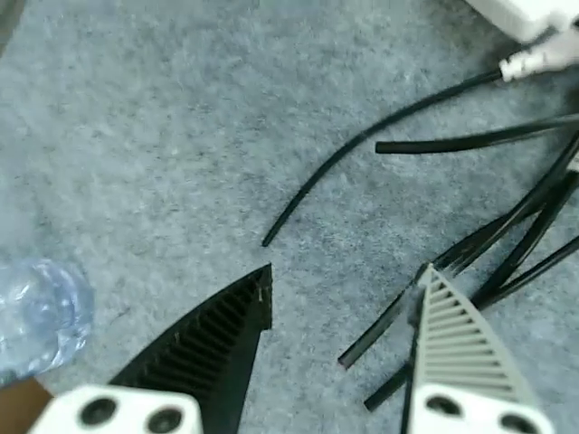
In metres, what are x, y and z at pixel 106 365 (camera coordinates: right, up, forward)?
(-0.101, -0.083, 0.227)

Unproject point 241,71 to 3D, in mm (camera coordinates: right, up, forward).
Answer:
(-23, 71, 201)

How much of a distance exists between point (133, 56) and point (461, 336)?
20.9 centimetres

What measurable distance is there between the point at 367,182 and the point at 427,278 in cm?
7.2

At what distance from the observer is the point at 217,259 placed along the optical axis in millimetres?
206

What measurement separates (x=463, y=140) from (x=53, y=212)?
0.219 m

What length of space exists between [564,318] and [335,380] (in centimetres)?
9.8

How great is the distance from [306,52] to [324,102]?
25 millimetres

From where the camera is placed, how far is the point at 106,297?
22.6cm

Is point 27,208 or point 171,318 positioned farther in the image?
point 27,208

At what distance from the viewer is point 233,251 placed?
0.666 ft

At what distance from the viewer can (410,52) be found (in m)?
0.178

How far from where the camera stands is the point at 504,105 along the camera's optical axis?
0.548 feet

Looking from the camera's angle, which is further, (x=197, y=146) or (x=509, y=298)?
(x=197, y=146)

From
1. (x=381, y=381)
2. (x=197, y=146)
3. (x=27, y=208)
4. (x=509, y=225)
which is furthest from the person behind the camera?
(x=27, y=208)

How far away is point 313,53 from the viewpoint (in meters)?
0.191

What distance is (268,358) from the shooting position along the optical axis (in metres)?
0.198

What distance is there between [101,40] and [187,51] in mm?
55

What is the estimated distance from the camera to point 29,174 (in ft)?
0.793

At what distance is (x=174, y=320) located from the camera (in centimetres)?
21.3

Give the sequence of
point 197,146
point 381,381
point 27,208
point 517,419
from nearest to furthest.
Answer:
point 517,419
point 381,381
point 197,146
point 27,208

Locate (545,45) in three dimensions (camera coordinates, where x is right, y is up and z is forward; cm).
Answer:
(9.5, 6.3, 15.0)

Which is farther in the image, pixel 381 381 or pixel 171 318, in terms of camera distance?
pixel 171 318
